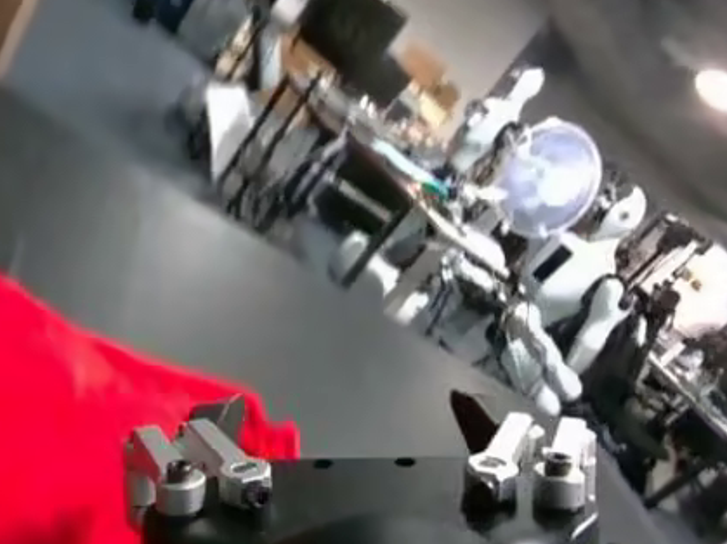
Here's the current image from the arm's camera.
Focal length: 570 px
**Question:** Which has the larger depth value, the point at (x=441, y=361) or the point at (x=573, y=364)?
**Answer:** The point at (x=573, y=364).

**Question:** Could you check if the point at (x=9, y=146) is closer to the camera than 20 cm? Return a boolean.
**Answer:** False

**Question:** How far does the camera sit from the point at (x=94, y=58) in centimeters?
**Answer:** About 345 cm.

